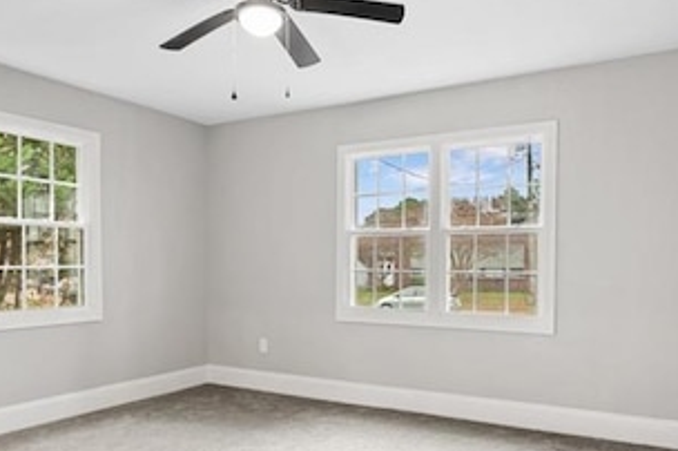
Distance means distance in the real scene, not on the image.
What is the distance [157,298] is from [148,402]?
3.09 ft

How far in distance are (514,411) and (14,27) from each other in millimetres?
4083

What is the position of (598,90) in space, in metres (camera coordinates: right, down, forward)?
(1.77, -0.90, 4.19)

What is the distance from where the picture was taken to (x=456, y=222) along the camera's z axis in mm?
4831

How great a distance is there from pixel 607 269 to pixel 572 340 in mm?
549

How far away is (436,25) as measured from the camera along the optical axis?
3.64 metres

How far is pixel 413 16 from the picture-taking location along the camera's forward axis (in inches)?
139

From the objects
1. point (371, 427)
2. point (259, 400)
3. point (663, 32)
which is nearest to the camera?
point (663, 32)

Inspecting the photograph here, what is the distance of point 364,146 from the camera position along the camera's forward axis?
5243mm

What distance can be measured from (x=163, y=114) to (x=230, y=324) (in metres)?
2.02

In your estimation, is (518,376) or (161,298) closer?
(518,376)

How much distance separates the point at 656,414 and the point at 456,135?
2.43m

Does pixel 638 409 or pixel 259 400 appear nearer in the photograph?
pixel 638 409

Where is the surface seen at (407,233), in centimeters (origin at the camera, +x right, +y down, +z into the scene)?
(57, 8, 502)

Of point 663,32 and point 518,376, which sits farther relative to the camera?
point 518,376

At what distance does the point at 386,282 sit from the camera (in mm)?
5135

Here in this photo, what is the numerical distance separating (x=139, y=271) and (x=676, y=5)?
4.40 m

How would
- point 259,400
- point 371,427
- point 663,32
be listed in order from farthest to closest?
point 259,400, point 371,427, point 663,32

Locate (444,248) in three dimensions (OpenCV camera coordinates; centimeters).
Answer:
(85, 20, 483)

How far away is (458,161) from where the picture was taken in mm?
4860

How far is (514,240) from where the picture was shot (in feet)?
14.8

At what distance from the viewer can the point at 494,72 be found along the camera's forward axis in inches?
176

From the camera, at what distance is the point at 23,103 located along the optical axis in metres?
4.62
